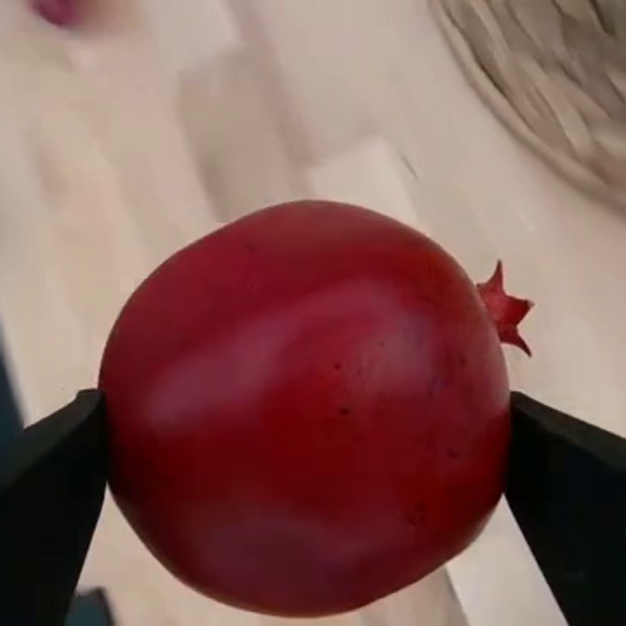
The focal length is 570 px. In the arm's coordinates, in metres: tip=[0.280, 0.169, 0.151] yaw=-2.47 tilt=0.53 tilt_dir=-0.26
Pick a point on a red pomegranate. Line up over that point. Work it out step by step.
Red pomegranate: at (301, 409)
Going straight down, the gripper lands at: (309, 413)
Offset right in the image ≈ 0.006 m
Offset up in the image ≈ 0.004 m
Image right, in the arm's axes = (cos(yaw), sin(yaw)) = (cos(-2.47), sin(-2.47)) = (-0.783, -0.622)
Image up, in the arm's axes = (-sin(yaw), cos(yaw)) = (0.622, -0.783)
Move = offset right × image right + offset up × image up = 0.006 × (-0.783, -0.622) + 0.004 × (0.622, -0.783) = (-0.002, -0.007) m
Goal = tip + move = (0.280, 0.169) + (-0.002, -0.007) = (0.278, 0.162) m
Length of the move = √((-0.002)² + (-0.007)²) = 0.007 m
Lined up already (within 0.02 m)? 0.007 < 0.02, so yes
